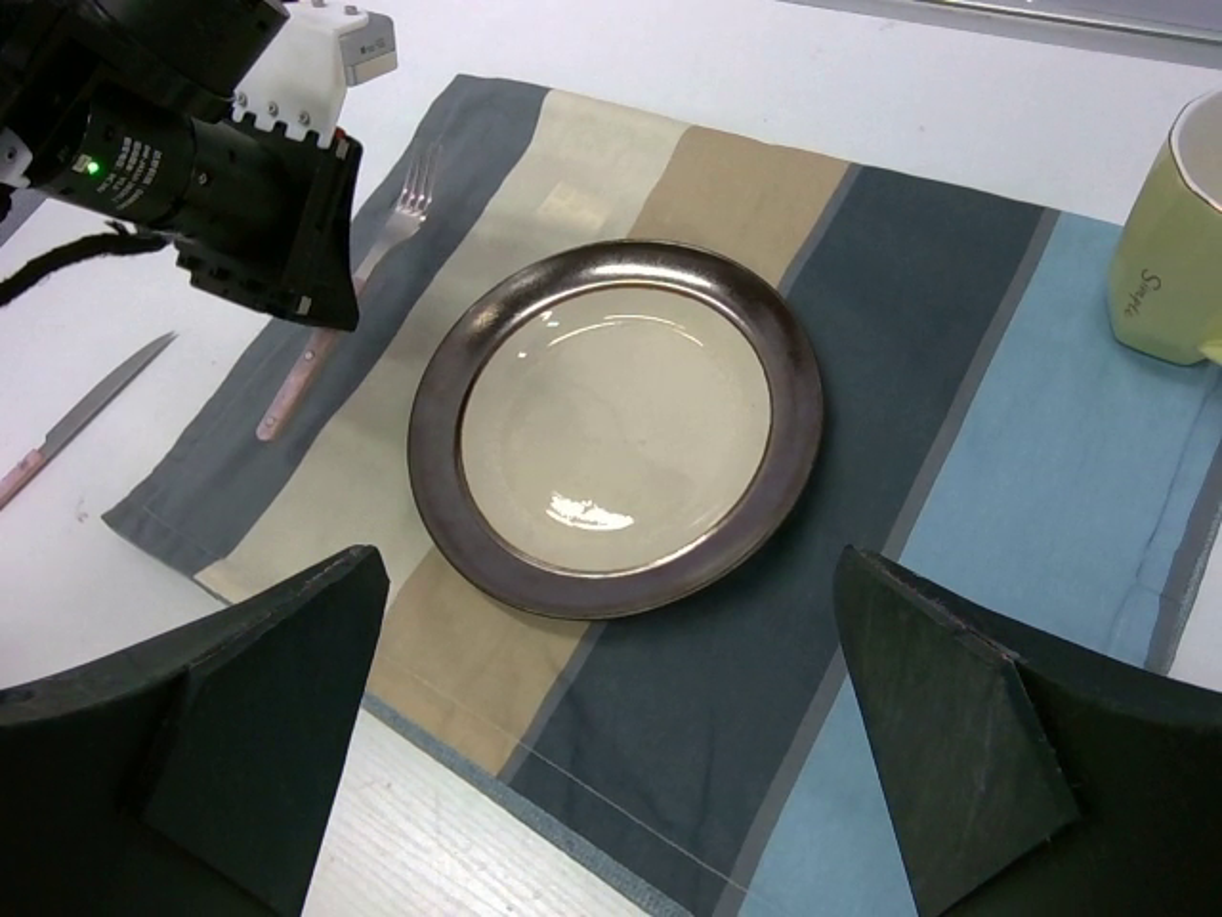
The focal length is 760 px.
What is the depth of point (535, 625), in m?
0.381
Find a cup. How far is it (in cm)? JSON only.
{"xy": [1165, 281], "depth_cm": 32.4}
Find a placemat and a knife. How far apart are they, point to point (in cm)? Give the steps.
Placemat: pixel (1020, 457), depth ≈ 36.2 cm
Knife: pixel (79, 419), depth ≈ 52.4 cm
Gap across the image ≈ 57.2 cm
Depth gap = 52.4 - 36.2 = 16.2 cm
Distance = √(gap across the image² + depth gap²) = √(57.2² + 16.2²) = 59.4 cm
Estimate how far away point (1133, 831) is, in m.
0.062
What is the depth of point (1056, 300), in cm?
39.3
